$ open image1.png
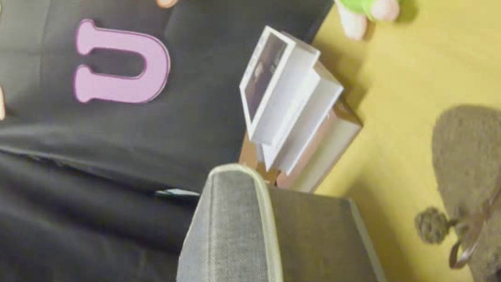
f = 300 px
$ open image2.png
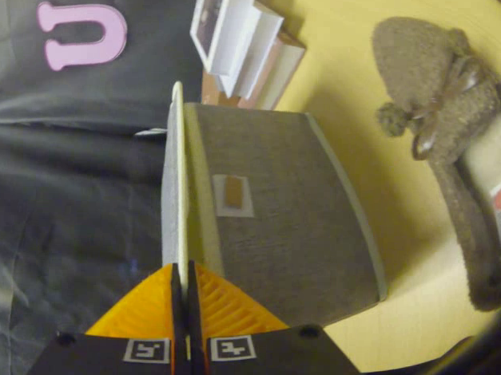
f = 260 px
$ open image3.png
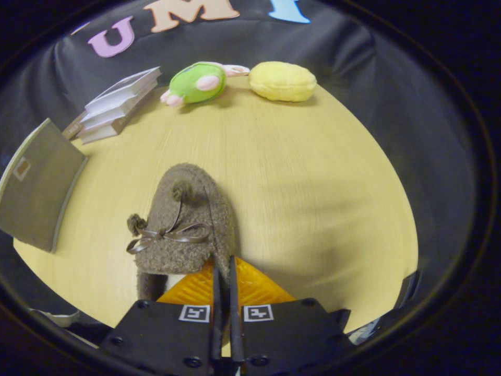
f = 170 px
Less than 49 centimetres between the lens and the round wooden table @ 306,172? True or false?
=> True.
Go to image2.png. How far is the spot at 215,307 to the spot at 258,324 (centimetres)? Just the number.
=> 2.1
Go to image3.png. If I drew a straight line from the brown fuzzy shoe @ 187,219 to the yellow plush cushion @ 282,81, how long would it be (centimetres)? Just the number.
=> 35.4
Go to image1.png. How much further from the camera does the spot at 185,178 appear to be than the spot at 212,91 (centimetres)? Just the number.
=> 23.3
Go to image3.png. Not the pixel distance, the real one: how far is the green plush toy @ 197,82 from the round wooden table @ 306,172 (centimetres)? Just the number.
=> 29.3
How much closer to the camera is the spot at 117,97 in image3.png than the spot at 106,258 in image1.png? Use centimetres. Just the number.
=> 50.8
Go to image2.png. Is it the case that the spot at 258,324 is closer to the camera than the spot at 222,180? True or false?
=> True.
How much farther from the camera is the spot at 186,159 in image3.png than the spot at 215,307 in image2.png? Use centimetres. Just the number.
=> 15.7
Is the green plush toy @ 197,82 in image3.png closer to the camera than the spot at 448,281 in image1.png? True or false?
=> False.
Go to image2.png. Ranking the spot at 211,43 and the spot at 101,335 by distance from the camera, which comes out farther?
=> spot at 211,43
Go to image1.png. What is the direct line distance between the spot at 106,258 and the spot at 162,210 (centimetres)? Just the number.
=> 30.3
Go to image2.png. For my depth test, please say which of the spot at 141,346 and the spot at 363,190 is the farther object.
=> spot at 363,190
